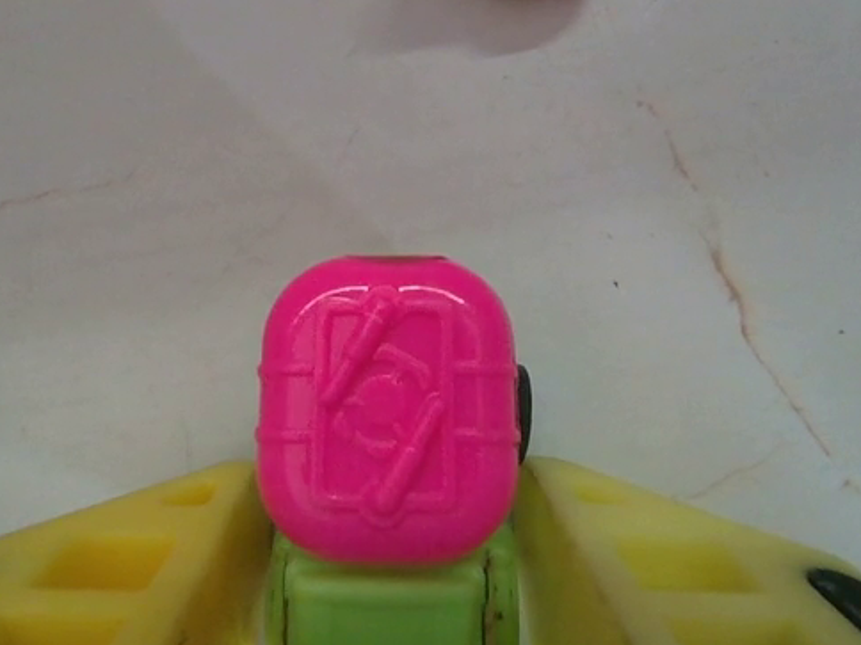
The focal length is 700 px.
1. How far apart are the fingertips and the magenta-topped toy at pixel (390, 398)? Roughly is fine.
about 4 centimeters
